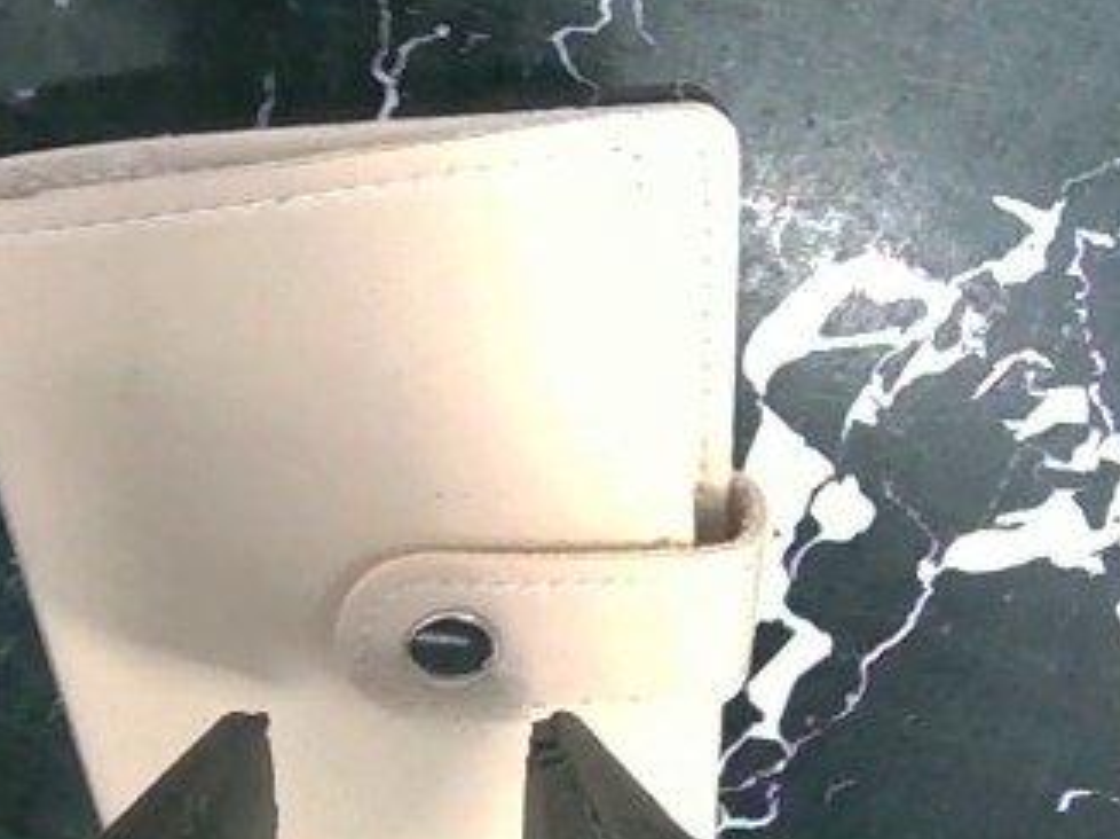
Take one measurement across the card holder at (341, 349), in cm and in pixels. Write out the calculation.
Actual span ≈ 7.9 cm
Edges: (24, 575), (760, 517)
Apparent span = √((760 − 24)² + (575 − 517)²) = 738 px
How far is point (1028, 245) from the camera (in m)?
0.155
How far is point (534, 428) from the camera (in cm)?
14.6
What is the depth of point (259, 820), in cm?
13.4
